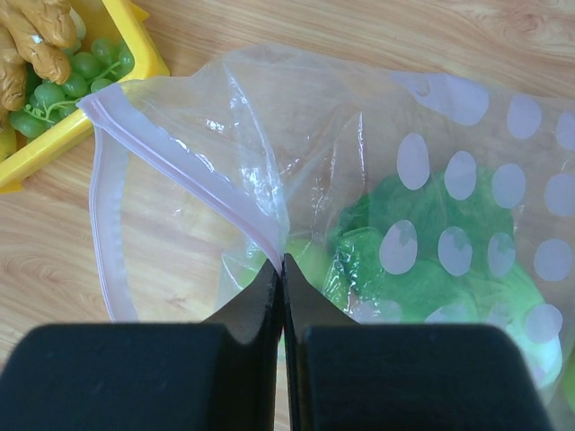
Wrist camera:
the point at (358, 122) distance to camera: 0.269 m.
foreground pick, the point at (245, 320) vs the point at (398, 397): The point at (398, 397).
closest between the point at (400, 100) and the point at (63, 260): The point at (400, 100).
